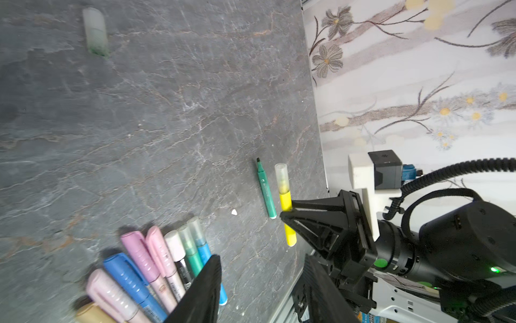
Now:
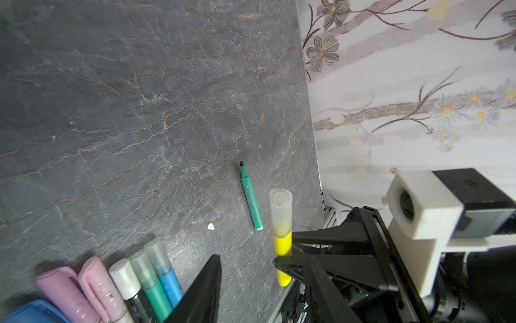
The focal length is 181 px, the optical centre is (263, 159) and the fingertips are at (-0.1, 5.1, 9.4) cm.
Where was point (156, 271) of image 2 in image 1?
[195, 242]
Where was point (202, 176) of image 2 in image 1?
[227, 169]
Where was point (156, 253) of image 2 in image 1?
[196, 228]
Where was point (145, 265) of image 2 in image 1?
[188, 237]
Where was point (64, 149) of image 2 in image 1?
[135, 144]
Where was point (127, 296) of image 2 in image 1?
[176, 259]
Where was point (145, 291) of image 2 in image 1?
[188, 257]
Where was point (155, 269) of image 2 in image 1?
[195, 240]
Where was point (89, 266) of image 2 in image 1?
[152, 232]
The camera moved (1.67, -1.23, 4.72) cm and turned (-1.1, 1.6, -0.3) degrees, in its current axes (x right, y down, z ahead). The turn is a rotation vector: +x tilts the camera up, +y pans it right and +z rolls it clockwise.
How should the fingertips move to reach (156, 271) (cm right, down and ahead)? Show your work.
In image 1: (195, 242)
Lens distortion: small
With the camera's turn undone = (195, 242) rotated by (1.1, -1.6, 0.3) degrees = (189, 238)
Parallax in x = 189 - 156 = 33 px
Pixels from centre = 189 - 263 = -74 px
Depth = (focal length · move right - pixels from centre · move ahead) / parallax = (181 · 1.67 - (-74) · 4.72) / 33 = (302.27 - (-349.28)) / 33 = 651.55 / 33 = 19.7 cm
Right of the camera ≈ -11.8 cm
Down from the camera ≈ 11.4 cm
From the fingertips = (right, down, depth) - fingertips = (-11.8, 11.4, 19.7) - (-0.1, 5.1, 9.4) = (-11.7, 6.3, 10.3) cm
Between the fingers? no
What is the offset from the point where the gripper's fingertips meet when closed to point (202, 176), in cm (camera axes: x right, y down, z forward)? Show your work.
In image 1: (227, 169)
Lens distortion: small
With the camera's turn undone = (227, 169) rotated by (1.1, -1.6, 0.3) degrees = (222, 165)
Parallax in x = 222 - 202 = 20 px
Pixels from centre = 222 - 263 = -41 px
Depth = (focal length · move right - pixels from centre · move ahead) / parallax = (181 · 1.67 - (-41) · 4.72) / 20 = (302.27 - (-193.52)) / 20 = 495.79 / 20 = 24.8 cm
Right of the camera ≈ -8.5 cm
Down from the camera ≈ 2.2 cm
From the fingertips = (right, down, depth) - fingertips = (-8.5, 2.2, 24.8) - (-0.1, 5.1, 9.4) = (-8.4, -2.9, 15.4) cm
Between the fingers? no
